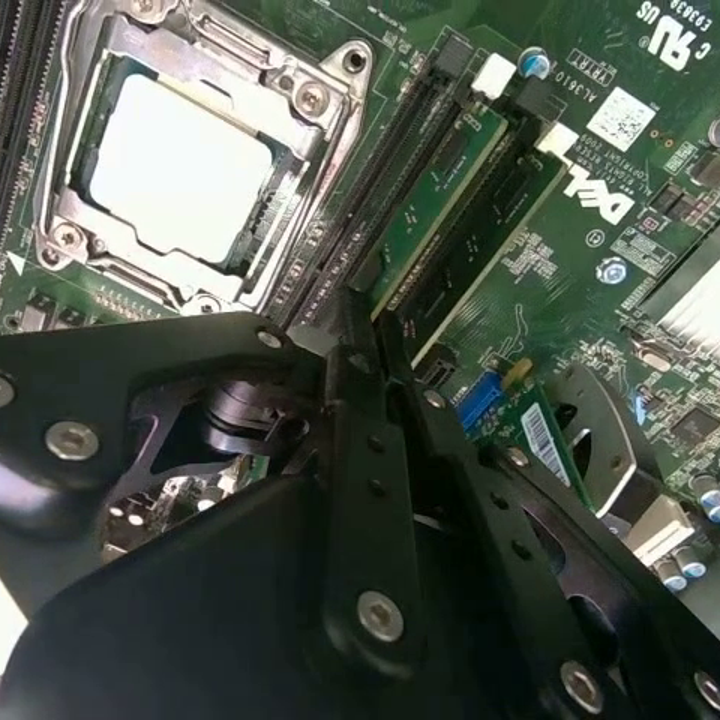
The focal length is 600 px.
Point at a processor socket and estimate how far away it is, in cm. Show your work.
Pixel: (207, 138)
Edge pixels: (60, 125), (328, 190)
Span in pixels = √((328 - 60)² + (190 - 125)²) = 276 px
Real span ≈ 7.6 cm
Depth = focal length · real span / span in pixels = 600 · 7.6 / 276 = 16.5 cm
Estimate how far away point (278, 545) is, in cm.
7.7
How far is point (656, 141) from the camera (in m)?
0.153
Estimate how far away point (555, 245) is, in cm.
16.9
